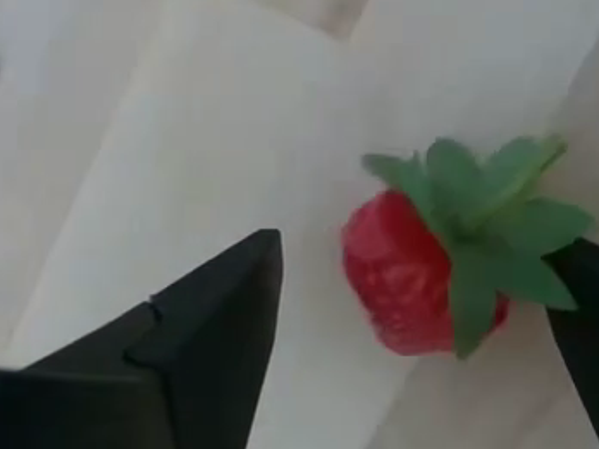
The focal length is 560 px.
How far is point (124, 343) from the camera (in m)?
0.063
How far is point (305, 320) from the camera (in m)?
0.125
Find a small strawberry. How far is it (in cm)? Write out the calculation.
Pixel: (448, 239)
Edges: (345, 250), (562, 246)
Apparent size = √((562 − 345)² + (250 − 246)²) = 217 px
Physical size ≈ 3.7 cm
Depth = focal length × physical size ÷ apparent size = 560 × 3.7 ÷ 217 = 9.5 cm
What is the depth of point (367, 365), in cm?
12.1
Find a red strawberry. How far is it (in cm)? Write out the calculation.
Pixel: (395, 253)
Edges: (365, 203), (440, 350)
Apparent size = √((440 − 365)² + (350 − 203)²) = 165 px
Physical size ≈ 2.8 cm
Depth = focal length × physical size ÷ apparent size = 560 × 2.8 ÷ 165 = 9.5 cm
